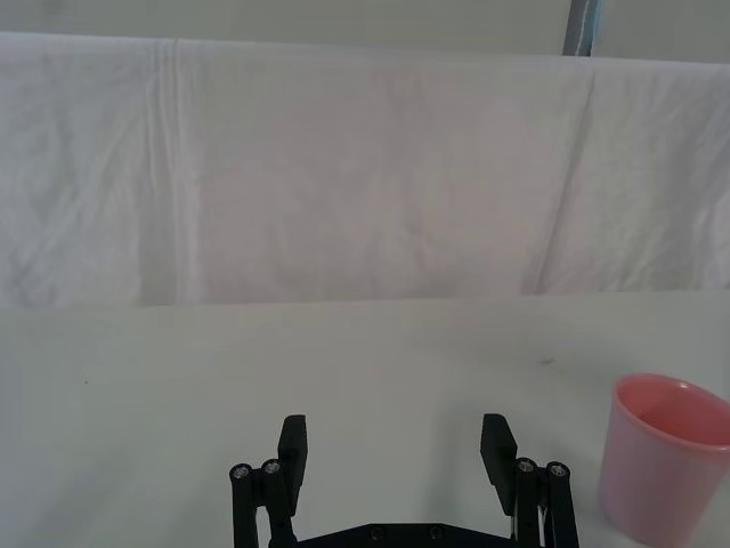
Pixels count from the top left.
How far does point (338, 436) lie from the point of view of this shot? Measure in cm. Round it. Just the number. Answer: 36
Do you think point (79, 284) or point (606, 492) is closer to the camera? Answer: point (606, 492)
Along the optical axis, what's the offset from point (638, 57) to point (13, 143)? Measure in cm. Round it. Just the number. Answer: -14
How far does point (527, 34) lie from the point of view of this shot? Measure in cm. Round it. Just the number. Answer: 62
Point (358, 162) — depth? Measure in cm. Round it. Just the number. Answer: 55
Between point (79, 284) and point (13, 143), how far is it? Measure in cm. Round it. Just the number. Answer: 18
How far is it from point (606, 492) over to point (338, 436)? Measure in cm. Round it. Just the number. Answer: 19
